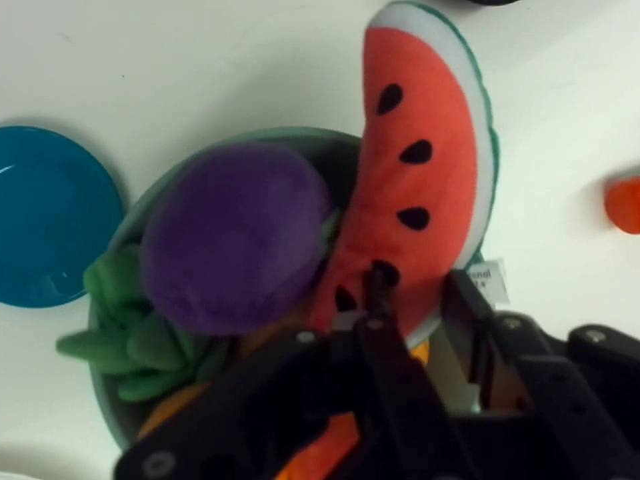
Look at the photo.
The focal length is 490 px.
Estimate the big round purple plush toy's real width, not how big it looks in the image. 5.8 cm
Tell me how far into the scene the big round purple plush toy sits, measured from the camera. 15.3 cm
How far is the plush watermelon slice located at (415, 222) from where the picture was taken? 15.1 cm
